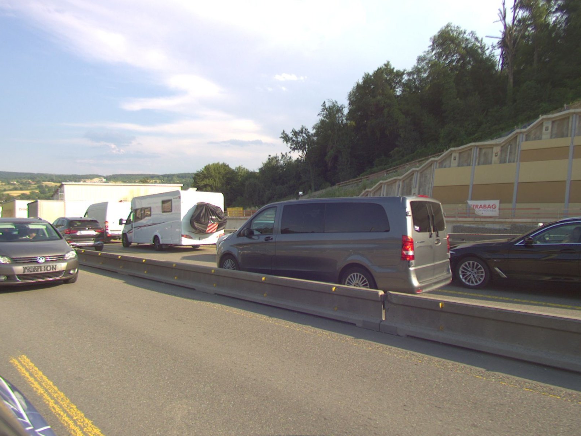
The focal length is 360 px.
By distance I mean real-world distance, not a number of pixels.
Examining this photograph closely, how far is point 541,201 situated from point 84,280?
149 ft

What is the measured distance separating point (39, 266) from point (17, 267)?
1.37ft

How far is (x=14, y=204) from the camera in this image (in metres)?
43.6

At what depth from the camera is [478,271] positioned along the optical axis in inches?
243

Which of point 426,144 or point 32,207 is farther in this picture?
point 426,144

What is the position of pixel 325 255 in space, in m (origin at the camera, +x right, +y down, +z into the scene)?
(0.63, 0.65, 6.38)

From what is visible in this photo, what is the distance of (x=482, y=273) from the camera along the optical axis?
20.4 ft

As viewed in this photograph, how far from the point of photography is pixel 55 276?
29.9 ft

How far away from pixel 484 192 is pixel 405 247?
4461 centimetres

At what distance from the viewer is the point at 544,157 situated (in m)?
40.3

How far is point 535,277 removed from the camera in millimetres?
6652

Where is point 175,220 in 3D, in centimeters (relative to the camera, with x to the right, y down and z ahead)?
(-512, 10, 1633)

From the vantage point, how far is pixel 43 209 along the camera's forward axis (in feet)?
115

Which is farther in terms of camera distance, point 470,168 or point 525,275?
point 470,168

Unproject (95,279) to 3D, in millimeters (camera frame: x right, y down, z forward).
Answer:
(-5010, 1537, 9504)

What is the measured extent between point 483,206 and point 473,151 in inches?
366

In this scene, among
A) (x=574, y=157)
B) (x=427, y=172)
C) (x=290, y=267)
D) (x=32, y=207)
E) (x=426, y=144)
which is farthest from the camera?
(x=426, y=144)

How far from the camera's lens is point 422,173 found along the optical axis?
50465 mm

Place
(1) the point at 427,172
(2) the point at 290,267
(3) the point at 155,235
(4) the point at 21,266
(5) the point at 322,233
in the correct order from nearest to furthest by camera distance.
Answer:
(5) the point at 322,233 → (2) the point at 290,267 → (4) the point at 21,266 → (3) the point at 155,235 → (1) the point at 427,172

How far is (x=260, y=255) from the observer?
7.58 m

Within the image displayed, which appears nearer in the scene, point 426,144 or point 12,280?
point 12,280

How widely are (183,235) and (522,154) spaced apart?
41854 millimetres

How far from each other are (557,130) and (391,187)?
68.6 feet
